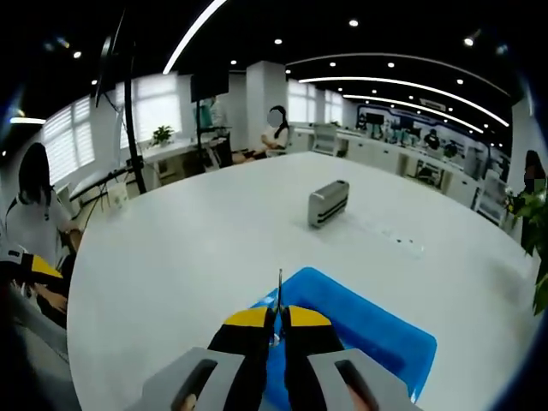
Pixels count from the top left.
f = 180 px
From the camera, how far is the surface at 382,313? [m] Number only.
0.129
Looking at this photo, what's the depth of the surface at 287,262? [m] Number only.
0.263
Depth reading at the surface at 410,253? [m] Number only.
0.265
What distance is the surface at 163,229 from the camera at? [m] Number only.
0.331
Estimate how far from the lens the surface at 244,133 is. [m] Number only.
4.493
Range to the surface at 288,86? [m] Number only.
4.474
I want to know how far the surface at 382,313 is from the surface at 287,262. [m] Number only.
0.158
